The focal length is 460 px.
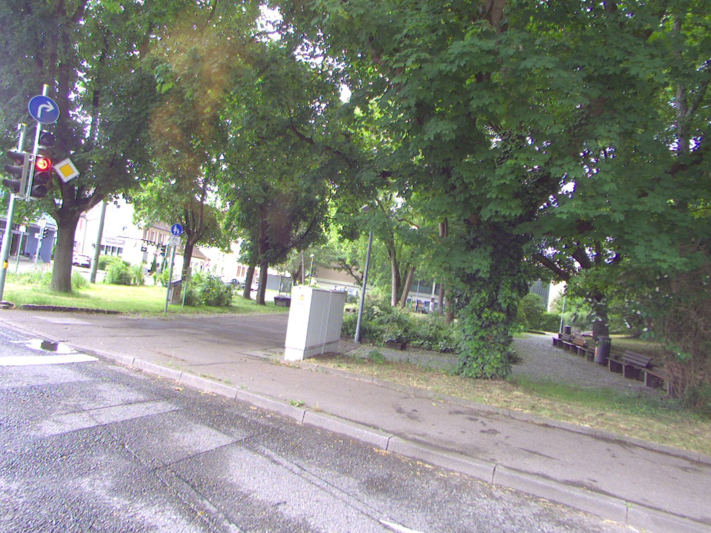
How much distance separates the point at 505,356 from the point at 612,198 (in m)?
3.49

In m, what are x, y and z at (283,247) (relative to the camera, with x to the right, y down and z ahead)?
(-4.21, -1.03, 26.70)

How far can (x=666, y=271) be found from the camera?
20.0ft

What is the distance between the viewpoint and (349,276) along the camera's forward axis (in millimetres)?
71930

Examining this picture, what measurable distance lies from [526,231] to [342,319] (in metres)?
4.61

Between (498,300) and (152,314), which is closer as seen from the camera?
(498,300)

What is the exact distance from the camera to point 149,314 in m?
14.3

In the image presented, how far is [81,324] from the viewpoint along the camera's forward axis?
382 inches

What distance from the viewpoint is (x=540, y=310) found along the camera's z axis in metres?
43.5

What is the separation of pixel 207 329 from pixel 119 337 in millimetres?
3842

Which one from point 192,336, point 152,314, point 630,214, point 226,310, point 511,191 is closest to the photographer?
point 511,191

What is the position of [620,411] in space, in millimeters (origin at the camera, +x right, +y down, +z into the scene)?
(4369, 2312, 7831)

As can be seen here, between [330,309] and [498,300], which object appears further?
[330,309]

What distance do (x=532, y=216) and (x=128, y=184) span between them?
1198 cm

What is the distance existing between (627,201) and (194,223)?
28091 millimetres

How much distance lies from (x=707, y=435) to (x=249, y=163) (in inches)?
452

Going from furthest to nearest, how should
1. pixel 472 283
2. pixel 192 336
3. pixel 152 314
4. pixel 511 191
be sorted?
1. pixel 152 314
2. pixel 192 336
3. pixel 472 283
4. pixel 511 191

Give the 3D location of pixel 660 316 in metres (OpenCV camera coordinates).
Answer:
(4.54, 0.73, 7.12)

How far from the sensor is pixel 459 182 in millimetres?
6811

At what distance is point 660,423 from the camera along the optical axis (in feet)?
22.8

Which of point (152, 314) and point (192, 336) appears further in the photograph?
point (152, 314)

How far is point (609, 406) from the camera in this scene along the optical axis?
8248 millimetres

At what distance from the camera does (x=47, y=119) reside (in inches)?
401
